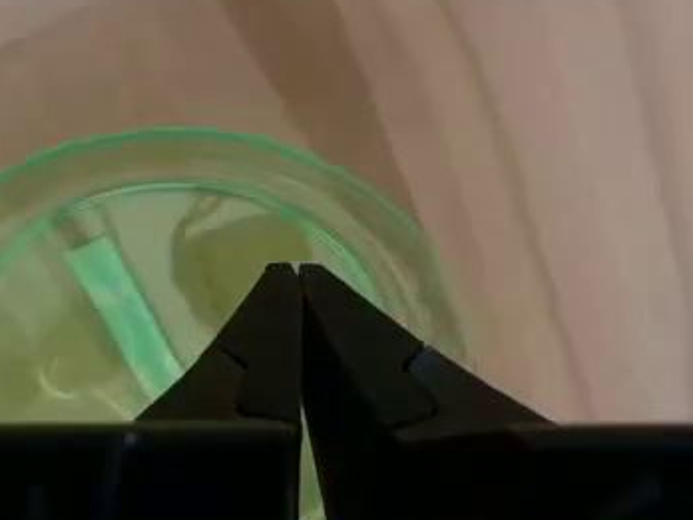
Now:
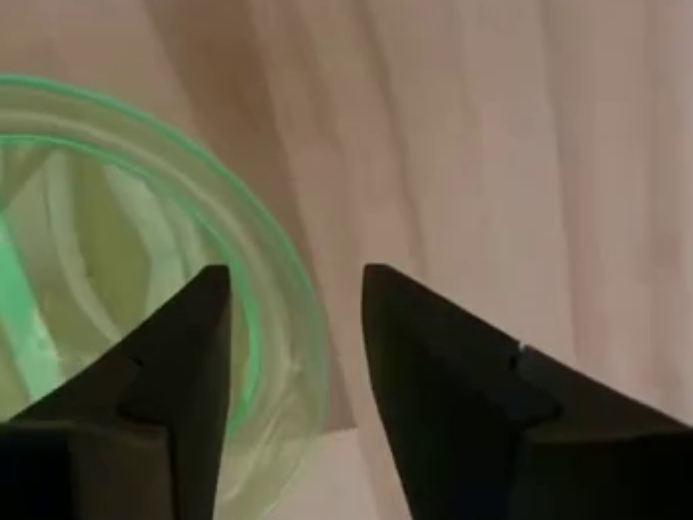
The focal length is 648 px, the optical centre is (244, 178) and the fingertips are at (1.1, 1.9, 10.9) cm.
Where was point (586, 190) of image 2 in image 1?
[668, 119]
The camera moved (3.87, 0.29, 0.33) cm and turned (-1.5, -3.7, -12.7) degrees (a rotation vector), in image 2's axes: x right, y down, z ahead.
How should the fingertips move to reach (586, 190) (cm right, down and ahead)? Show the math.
Same point in image 1: (668, 119)
Lens distortion: small
Corrected for the turn = (668, 119) rotated by (1.5, 3.7, 12.7) degrees = (735, 203)
Disparity in x = 735 - 586 = 149 px
Pixels from centre = 735 - 244 = 491 px
Depth = (focal length · move right - pixels from centre · move ahead) / disparity = (648 · 3.87 - 491 · 0.33) / 149 = (2507.76 - 162.03) / 149 = 2345.73 / 149 = 15.7 cm
Right of the camera = (x - centre x) · depth / focal length = (586 - 244) · 15.7 / 648 = 8.3 cm
Down from the camera = (y - centre y) · depth / focal length = (190 - 178) · 15.7 / 648 = 0.3 cm
Offset = (right, down, depth) - fingertips = (8.3, 0.3, 15.7) - (1.1, 1.9, 10.9) = (7.2, -1.6, 4.8) cm
If I closed now, would that point be between the fingertips? no
